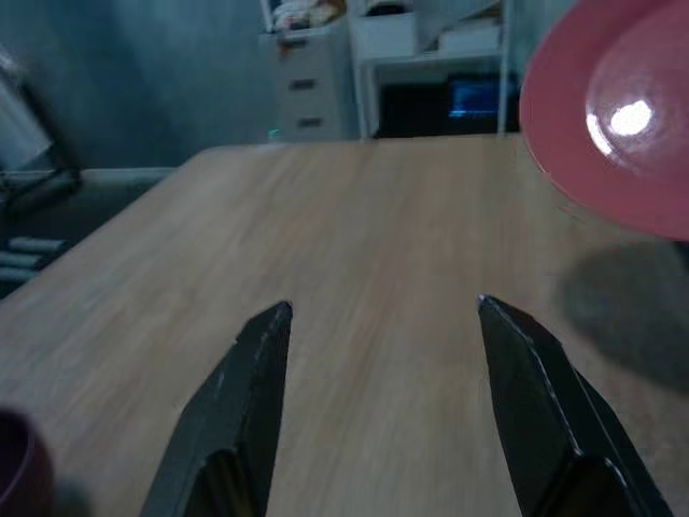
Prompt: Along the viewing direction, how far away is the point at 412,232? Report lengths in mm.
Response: 459

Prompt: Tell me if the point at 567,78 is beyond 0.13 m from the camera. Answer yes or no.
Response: Yes.

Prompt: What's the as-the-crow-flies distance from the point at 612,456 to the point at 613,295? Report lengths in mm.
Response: 315

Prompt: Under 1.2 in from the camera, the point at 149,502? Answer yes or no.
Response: No.

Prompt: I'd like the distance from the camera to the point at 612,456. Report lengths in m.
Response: 0.064

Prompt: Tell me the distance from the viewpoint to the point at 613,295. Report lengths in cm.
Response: 33.4

